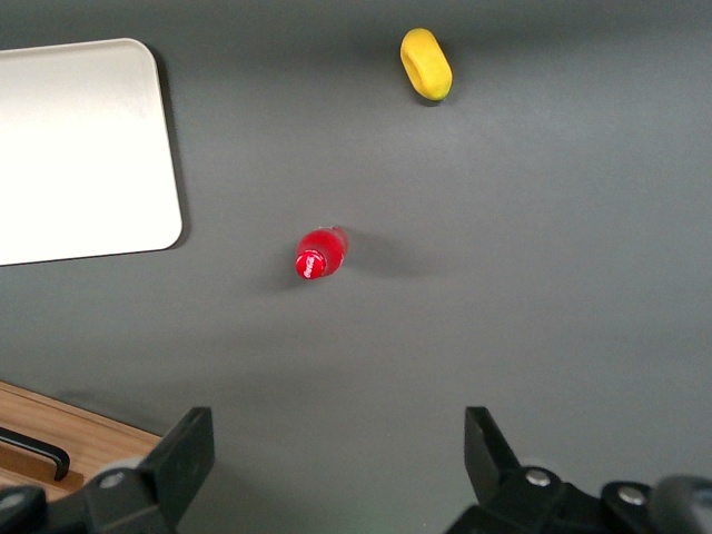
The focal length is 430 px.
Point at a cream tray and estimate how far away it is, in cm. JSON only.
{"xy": [78, 151], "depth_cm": 57.3}
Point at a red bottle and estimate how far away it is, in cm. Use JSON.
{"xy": [320, 251], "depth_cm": 43.5}
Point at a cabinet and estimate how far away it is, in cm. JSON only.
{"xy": [45, 434], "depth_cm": 56.1}
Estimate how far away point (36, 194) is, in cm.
58.0
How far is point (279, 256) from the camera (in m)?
0.60
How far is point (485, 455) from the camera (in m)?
0.11
